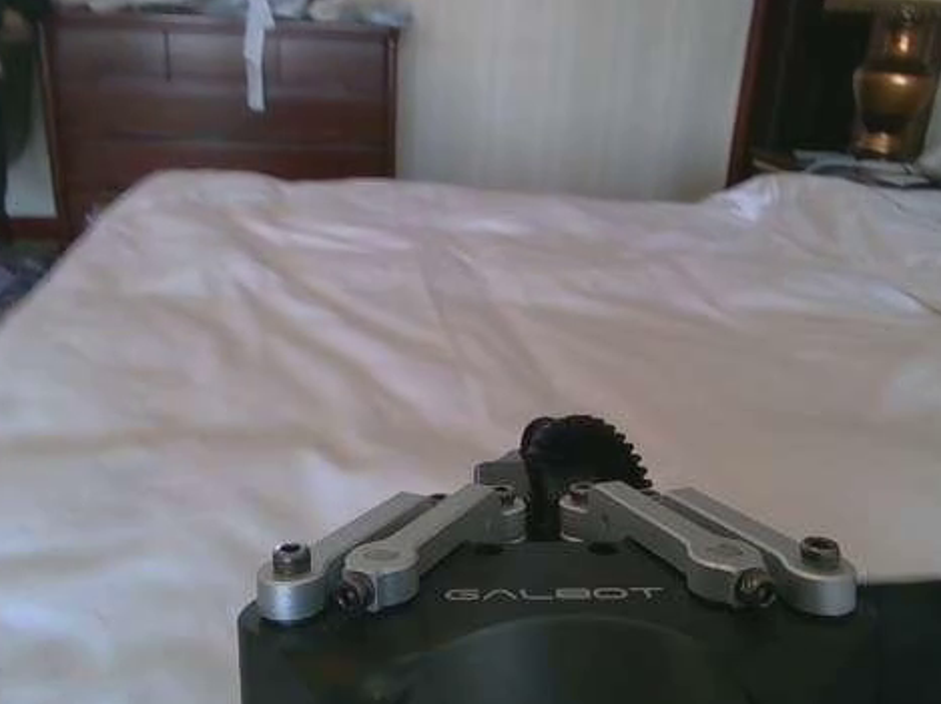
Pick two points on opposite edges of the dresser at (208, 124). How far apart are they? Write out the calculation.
Actual size ≈ 114.2 cm
Endpoints: (49, 124), (394, 124)
Apparent size = 394 - 49 = 345 px
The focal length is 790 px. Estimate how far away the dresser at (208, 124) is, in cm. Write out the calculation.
Depth = focal length · actual size / apparent size = 790 · 114.2 / 345 = 261.5 cm
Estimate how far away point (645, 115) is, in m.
3.454
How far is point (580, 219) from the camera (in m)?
1.307
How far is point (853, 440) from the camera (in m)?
0.616
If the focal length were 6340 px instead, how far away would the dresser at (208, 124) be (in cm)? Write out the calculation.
Depth = focal length · actual size / apparent size = 6340 · 114.2 / 345 = 2098.6 cm
